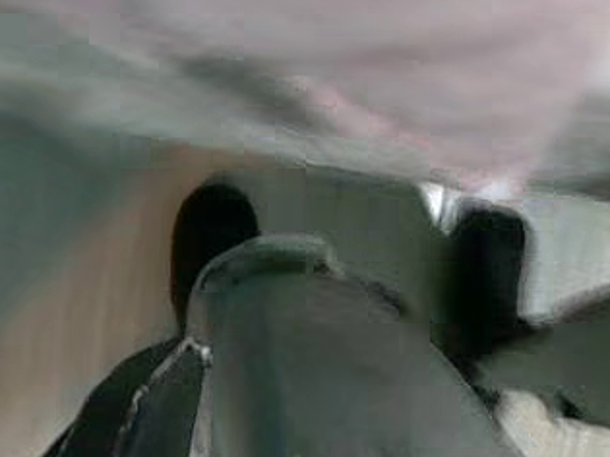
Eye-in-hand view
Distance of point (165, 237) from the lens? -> About 70 cm.
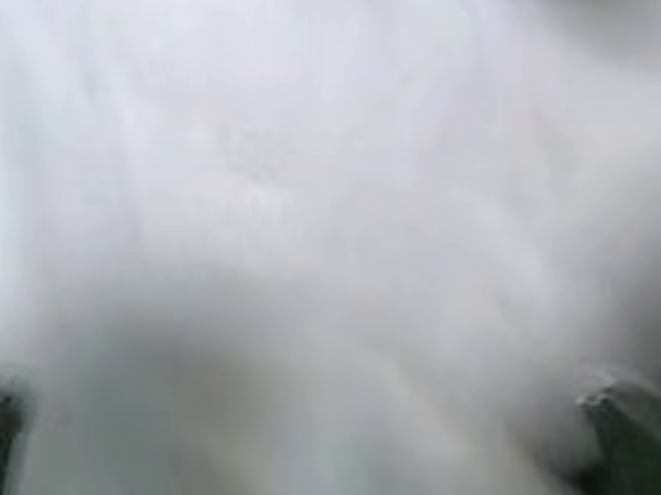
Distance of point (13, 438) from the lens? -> About 11 cm.
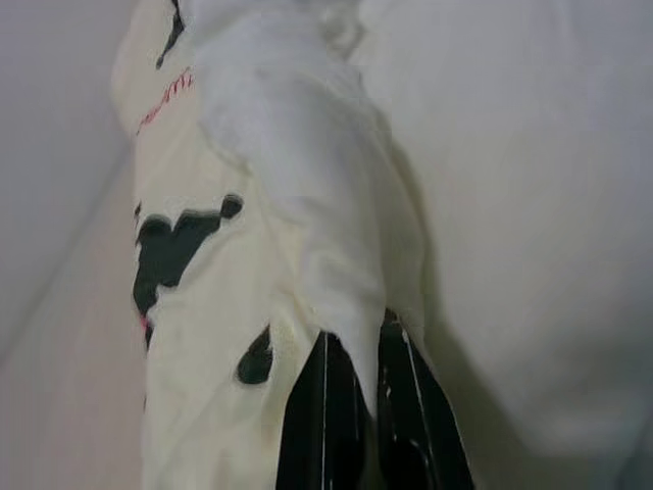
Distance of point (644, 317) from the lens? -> About 8 cm.
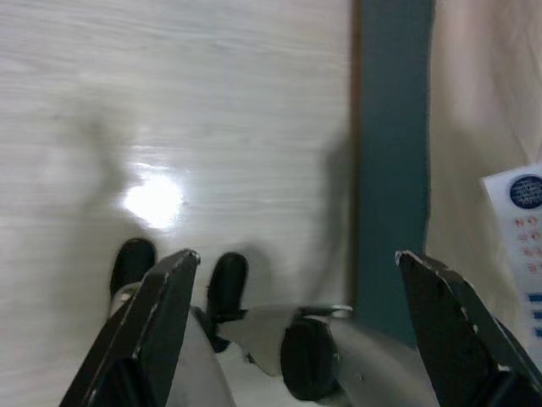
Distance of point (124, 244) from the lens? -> About 59 cm.
